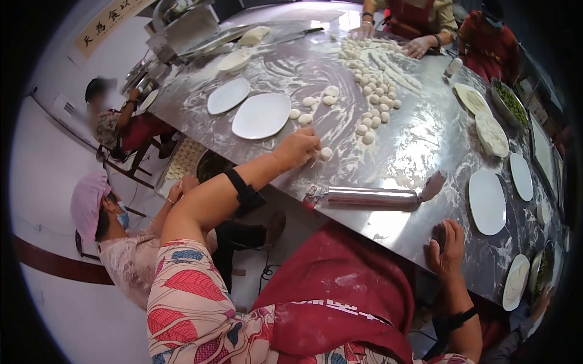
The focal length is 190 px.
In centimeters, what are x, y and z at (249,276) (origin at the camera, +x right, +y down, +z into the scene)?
(-25.8, 50.8, 95.2)

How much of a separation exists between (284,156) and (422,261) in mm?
388

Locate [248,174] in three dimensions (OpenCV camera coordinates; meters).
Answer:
(-0.085, -0.025, 0.334)

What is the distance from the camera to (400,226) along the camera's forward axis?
367 millimetres

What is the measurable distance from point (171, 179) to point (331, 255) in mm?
972

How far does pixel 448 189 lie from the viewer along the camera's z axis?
354 millimetres

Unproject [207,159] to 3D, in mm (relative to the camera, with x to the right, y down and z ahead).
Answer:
(-438, -142, 857)

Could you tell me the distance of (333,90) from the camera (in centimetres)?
52.0

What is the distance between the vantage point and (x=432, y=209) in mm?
356

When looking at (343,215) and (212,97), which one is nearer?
(343,215)

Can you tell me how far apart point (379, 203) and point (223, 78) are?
795 millimetres

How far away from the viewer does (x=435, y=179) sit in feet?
0.93

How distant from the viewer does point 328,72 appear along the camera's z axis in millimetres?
562

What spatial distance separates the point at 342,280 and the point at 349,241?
0.10 metres

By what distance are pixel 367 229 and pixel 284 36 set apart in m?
0.96

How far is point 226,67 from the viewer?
0.64m

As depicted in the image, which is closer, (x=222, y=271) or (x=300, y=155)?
(x=300, y=155)

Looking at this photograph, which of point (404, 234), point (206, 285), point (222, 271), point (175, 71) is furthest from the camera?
point (175, 71)

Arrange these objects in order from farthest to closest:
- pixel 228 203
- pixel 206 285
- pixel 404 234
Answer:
pixel 404 234, pixel 228 203, pixel 206 285

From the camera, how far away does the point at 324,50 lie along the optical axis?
618 millimetres

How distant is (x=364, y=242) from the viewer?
1.346ft

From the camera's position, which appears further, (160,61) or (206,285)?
(160,61)

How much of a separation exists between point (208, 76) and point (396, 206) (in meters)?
0.95
